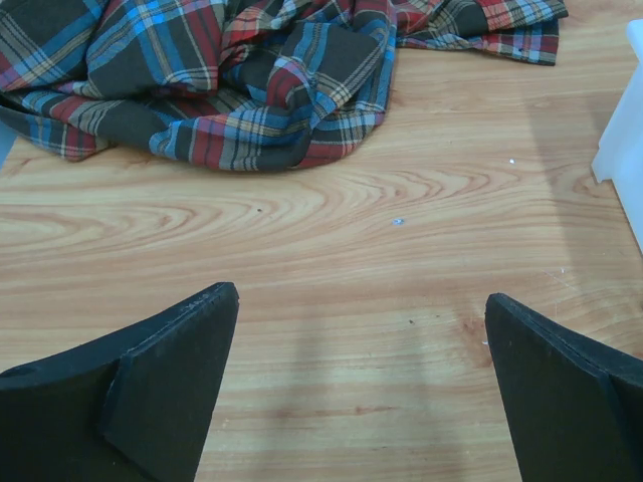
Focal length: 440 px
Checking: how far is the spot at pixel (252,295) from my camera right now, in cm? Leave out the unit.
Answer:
24.5
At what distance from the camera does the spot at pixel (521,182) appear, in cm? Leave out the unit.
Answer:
25.0
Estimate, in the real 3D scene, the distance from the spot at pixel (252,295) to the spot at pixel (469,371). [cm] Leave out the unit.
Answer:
12.1
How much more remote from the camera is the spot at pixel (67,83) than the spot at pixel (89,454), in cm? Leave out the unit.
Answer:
24.5
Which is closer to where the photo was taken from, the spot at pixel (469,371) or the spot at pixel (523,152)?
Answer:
spot at pixel (469,371)
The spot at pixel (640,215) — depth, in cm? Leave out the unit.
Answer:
21.1
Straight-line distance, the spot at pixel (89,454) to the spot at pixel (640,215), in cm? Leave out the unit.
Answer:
25.1
